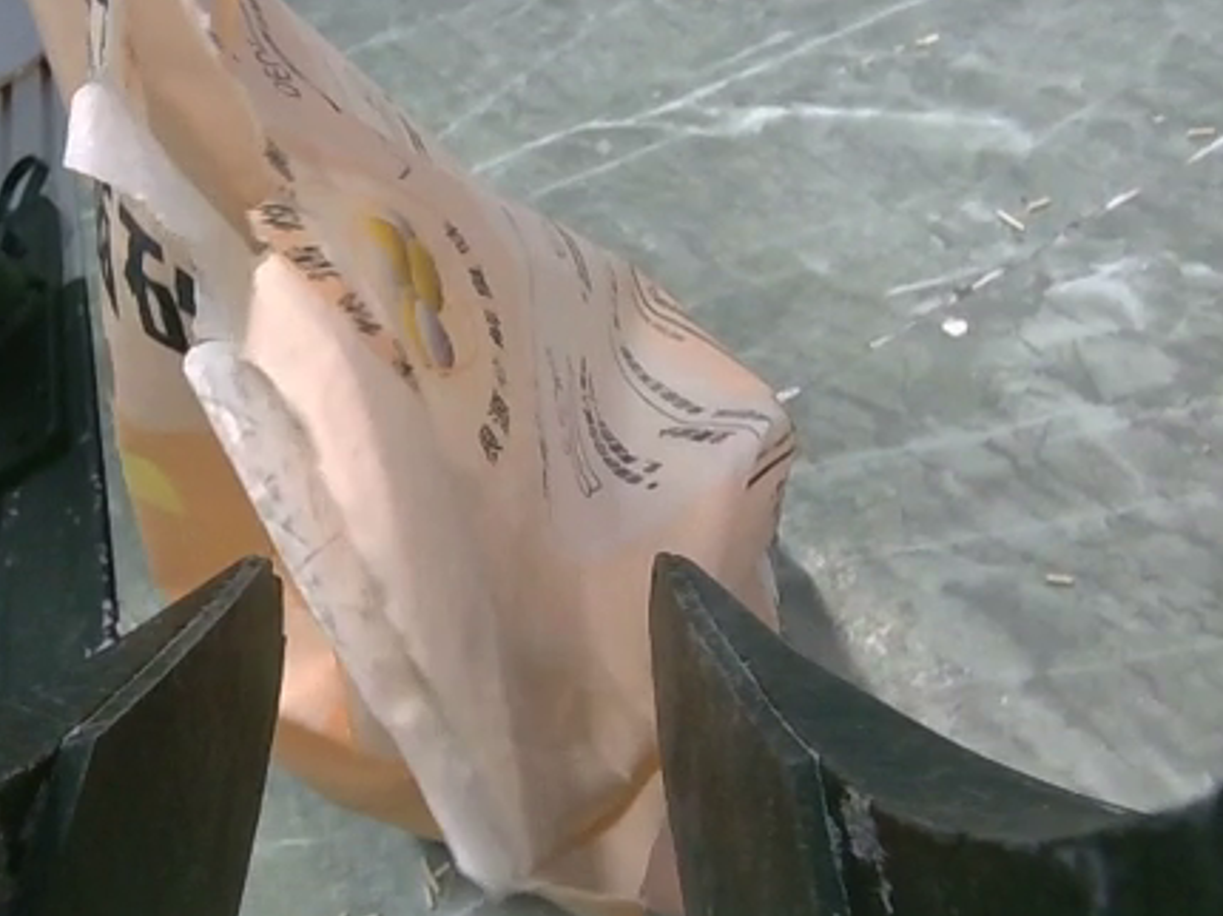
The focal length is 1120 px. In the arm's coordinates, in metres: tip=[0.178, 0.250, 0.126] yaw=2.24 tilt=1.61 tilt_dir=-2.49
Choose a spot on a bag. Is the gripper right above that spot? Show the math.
Bag: at (399, 388)
Going straight down, the gripper lands at: (465, 585)
Error right in the image ≈ -0.003 m
Error up in the image ≈ 0.022 m
Image right, in the arm's axes = (cos(yaw), sin(yaw)) = (cos(2.24), sin(2.24)) = (-0.620, 0.784)
Image up, in the arm's axes = (-sin(yaw), cos(yaw)) = (-0.784, -0.620)
Move = error right * image right + error up * image up = -0.003 * (-0.620, 0.784) + 0.022 * (-0.784, -0.620) = (-0.015, -0.016) m
Goal = tip + move = (0.178, 0.250) + (-0.015, -0.016) = (0.163, 0.234) m
Distance to move = sqrt((-0.015)^2 + (-0.016)^2) = 0.022 m
Lined up (within 0.02 m)? 0.022 >= 0.02, so no
